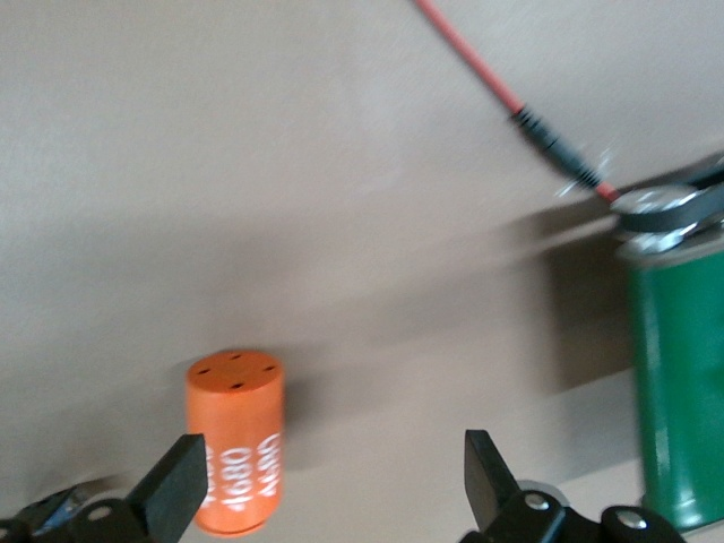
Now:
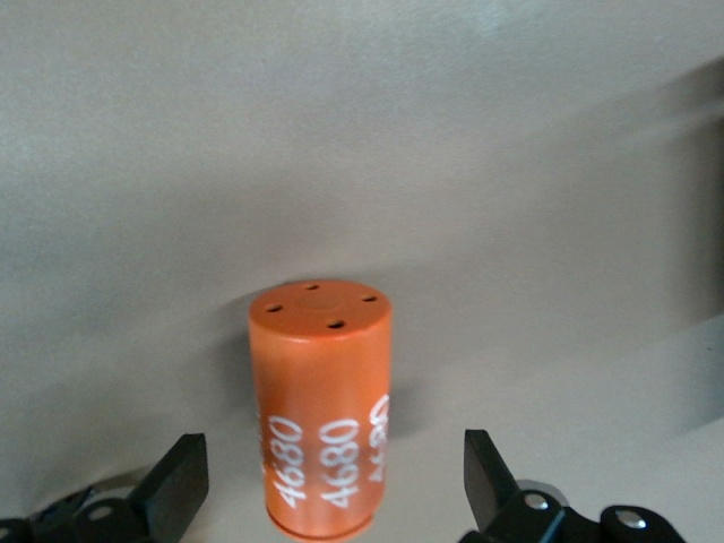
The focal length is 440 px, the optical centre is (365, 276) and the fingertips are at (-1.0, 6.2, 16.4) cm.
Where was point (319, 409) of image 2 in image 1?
[224, 440]
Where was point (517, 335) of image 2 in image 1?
[394, 397]
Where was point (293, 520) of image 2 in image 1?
[208, 518]
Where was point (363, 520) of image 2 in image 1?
[255, 523]
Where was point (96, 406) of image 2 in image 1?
[85, 428]
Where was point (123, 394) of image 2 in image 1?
[104, 421]
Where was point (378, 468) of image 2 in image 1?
[269, 486]
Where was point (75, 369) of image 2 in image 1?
[73, 401]
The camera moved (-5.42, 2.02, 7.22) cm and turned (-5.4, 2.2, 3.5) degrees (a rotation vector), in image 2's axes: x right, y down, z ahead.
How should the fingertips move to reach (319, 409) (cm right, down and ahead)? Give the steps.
Same point in image 1: (224, 440)
Lens distortion: small
Corrected for the turn = (224, 440) rotated by (5.4, -2.2, -3.5) degrees = (219, 405)
Parallax in x = 219 - 319 = -100 px
Pixels from centre = 219 - 365 = -146 px
Depth = (focal length * move right - pixels from centre * move ahead) / parallax = (440 * (-5.42) - (-146) * 7.22) / (-100) = (-2384.8 - (-1054.12)) / (-100) = -1330.68 / (-100) = 13.3 cm
Right of the camera = (x - centre x) * depth / focal length = (319 - 365) * 13.3 / 440 = -1.4 cm
Down from the camera = (y - centre y) * depth / focal length = (409 - 276) * 13.3 / 440 = 4.0 cm
From the fingertips = (right, down, depth) - fingertips = (-1.4, 4.0, 13.3) - (-1.0, 6.2, 16.4) = (-0.4, -2.2, -3.1) cm
Would closing now pinch that exact spot? no
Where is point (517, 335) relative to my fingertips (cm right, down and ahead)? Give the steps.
Same point in image 1: (394, 397)
Lens distortion: small
Corrected for the turn = (394, 397) rotated by (5.4, -2.2, -3.5) degrees = (383, 352)
Parallax in x = 383 - 517 = -134 px
Pixels from centre = 383 - 365 = 18 px
Depth = (focal length * move right - pixels from centre * move ahead) / parallax = (440 * (-5.42) - 18 * 7.22) / (-134) = (-2384.8 - 129.96) / (-134) = -2514.76 / (-134) = 18.8 cm
Right of the camera = (x - centre x) * depth / focal length = (517 - 365) * 18.8 / 440 = 6.5 cm
Down from the camera = (y - centre y) * depth / focal length = (335 - 276) * 18.8 / 440 = 2.5 cm
From the fingertips = (right, down, depth) - fingertips = (6.5, 2.5, 18.8) - (-1.0, 6.2, 16.4) = (7.5, -3.7, 2.4) cm
Would closing now pinch that exact spot? no
